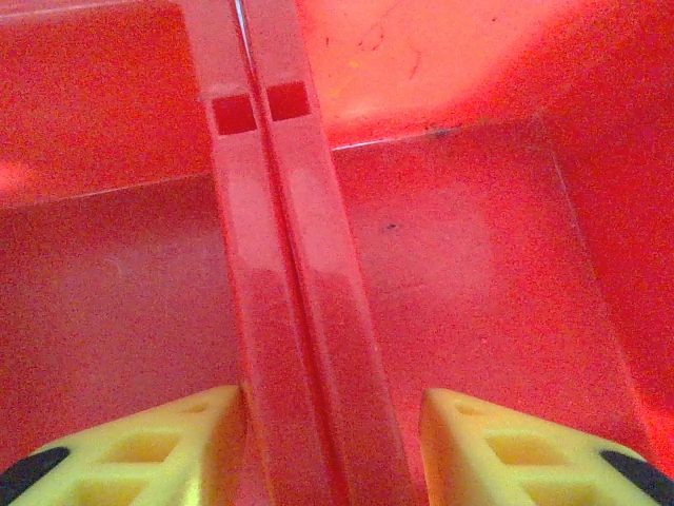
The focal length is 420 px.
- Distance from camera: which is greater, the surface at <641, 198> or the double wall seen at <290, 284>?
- Given the surface at <641, 198> and the double wall seen at <290, 284>, the farther one from the lens is the surface at <641, 198>.
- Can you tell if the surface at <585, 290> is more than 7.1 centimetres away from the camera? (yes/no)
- yes
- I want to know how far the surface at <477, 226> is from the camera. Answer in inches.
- The surface at <477, 226> is at a depth of 6.2 inches.
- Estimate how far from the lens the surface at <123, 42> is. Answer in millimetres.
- The z-distance from the camera to the surface at <123, 42> is 91 millimetres.
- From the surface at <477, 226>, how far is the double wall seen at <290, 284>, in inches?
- Measured in 3D, the distance from the surface at <477, 226> to the double wall seen at <290, 284> is 4.3 inches.
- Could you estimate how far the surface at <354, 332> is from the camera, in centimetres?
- Seen from the camera, the surface at <354, 332> lies at a depth of 6.4 centimetres.
